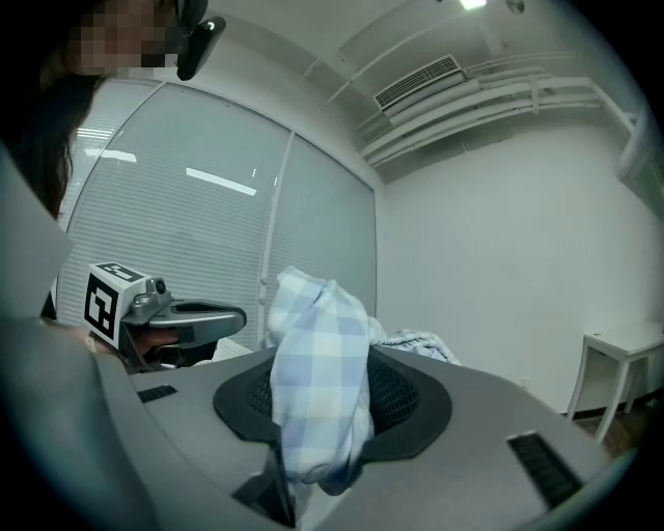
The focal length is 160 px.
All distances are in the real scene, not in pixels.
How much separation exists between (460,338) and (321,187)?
1.631 metres

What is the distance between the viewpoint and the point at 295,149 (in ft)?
3.262

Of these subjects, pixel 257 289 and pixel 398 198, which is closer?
pixel 257 289

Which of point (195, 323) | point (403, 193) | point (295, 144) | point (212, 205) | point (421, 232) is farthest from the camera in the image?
point (403, 193)

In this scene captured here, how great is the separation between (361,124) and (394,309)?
2.169m

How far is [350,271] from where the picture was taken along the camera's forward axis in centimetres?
127.1

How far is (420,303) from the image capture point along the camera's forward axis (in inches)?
50.12

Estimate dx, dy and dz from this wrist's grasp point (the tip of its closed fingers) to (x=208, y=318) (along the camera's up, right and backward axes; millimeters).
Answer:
(-2, -123, -27)

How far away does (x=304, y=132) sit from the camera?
104.0 centimetres

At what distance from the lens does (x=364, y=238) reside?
4.753 ft

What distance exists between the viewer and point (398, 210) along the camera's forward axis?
1.640 m

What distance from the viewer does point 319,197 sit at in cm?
111.7

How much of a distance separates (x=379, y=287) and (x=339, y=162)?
1.283 m

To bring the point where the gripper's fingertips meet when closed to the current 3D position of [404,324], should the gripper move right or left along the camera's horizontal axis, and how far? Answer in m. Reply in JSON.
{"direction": "right", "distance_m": 0.666}

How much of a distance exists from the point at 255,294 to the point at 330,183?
1025mm

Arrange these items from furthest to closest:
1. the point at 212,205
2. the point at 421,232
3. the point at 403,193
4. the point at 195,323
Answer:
the point at 403,193 → the point at 421,232 → the point at 212,205 → the point at 195,323

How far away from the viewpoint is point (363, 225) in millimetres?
1461

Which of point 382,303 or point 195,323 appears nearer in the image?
point 195,323

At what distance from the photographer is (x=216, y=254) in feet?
2.131

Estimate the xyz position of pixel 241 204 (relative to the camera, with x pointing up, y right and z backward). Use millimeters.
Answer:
(330, -493, -743)

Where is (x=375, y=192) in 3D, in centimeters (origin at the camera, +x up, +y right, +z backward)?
(84.5, 48.4, -166.7)

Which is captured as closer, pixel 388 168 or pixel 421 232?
pixel 421 232

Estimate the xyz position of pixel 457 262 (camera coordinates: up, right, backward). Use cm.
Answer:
(2.6, 104.7, -112.1)

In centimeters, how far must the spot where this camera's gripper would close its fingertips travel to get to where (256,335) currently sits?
80.0

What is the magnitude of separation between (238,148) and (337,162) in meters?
0.878

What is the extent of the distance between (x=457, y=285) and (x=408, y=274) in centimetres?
45.2

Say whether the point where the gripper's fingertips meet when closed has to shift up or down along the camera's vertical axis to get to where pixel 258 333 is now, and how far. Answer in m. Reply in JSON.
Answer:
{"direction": "down", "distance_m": 0.297}
